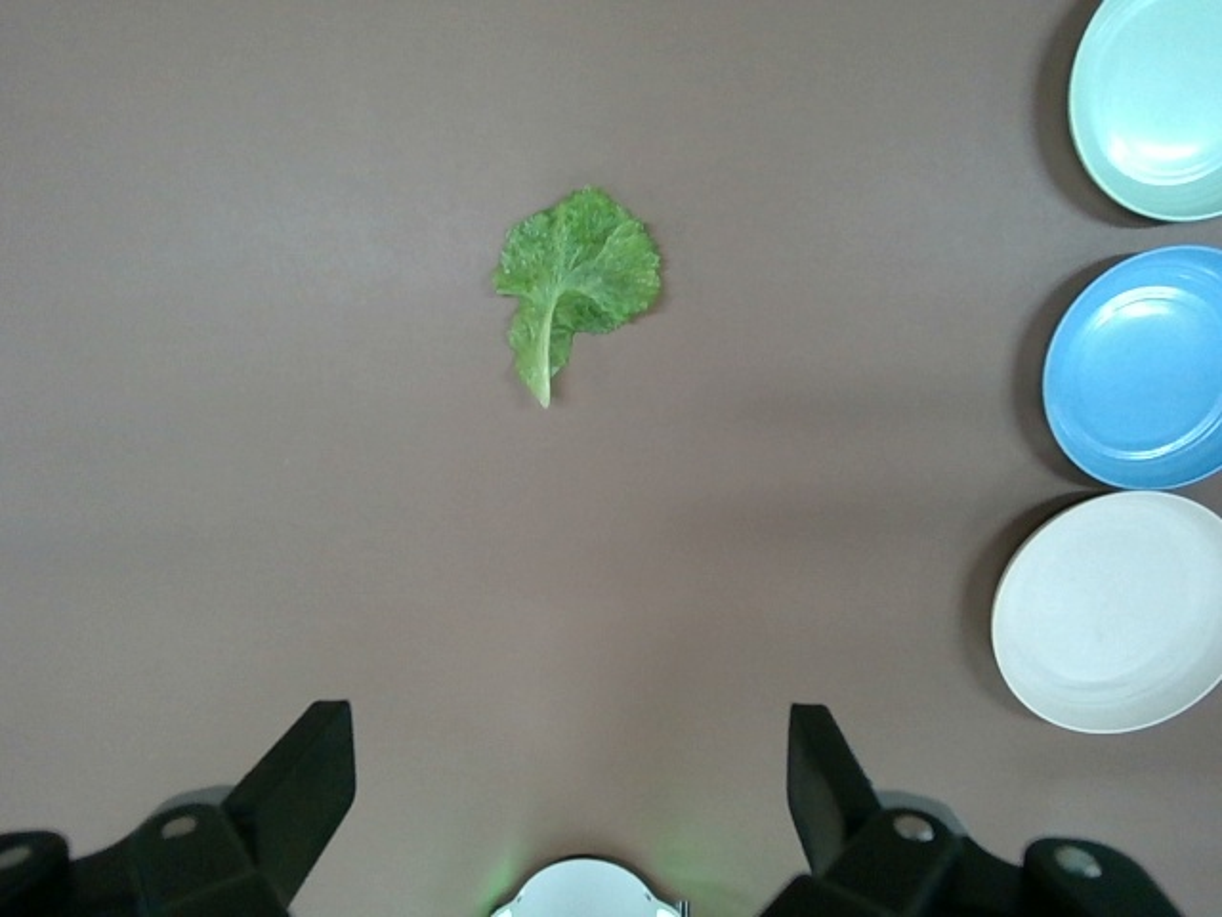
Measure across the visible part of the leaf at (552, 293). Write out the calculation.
True span ≈ 13.8 cm
Opposite edges: (508, 337), (632, 218)
Apparent span = √((632 - 508)² + (337 - 218)²) = 172 px
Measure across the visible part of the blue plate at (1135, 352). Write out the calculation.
True span ≈ 18.8 cm
Opposite edges: (1132, 258), (1132, 488)
Apparent span = 488 - 258 = 230 px
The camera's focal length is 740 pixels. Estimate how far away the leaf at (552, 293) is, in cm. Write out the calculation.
Distance = focal length × true span / apparent span = 740 × 13.8 / 172 = 59.4 cm
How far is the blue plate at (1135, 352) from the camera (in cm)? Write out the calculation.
Distance = focal length × true span / apparent span = 740 × 18.8 / 230 = 60.5 cm
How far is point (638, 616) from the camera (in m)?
0.67
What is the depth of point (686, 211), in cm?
59.2
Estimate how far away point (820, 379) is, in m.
0.62
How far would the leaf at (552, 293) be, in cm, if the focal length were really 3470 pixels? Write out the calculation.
Distance = focal length × true span / apparent span = 3470 × 13.8 / 172 = 278.4 cm
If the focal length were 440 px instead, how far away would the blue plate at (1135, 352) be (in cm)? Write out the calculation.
Distance = focal length × true span / apparent span = 440 × 18.8 / 230 = 36.0 cm
